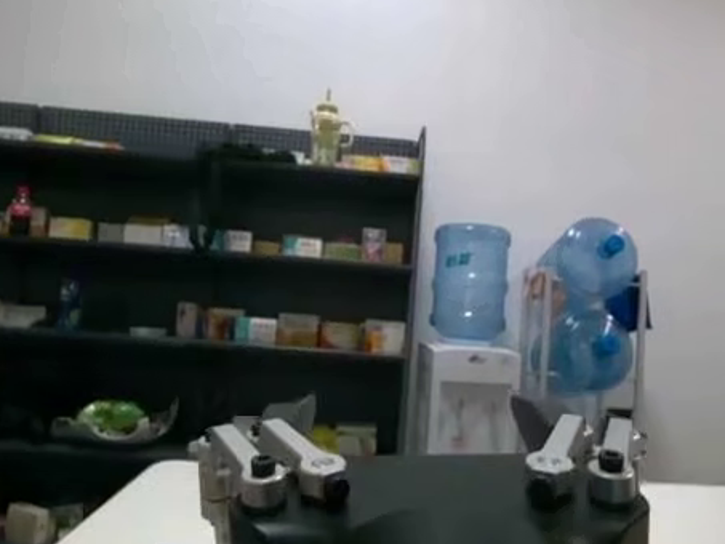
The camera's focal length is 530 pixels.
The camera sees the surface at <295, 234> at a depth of 6.7 feet.
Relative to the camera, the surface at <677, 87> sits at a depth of 6.9 feet.
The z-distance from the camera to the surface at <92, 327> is 6.7 feet.
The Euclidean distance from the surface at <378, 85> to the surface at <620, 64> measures 3.3 feet.
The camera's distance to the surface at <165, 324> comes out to 6.7 feet.
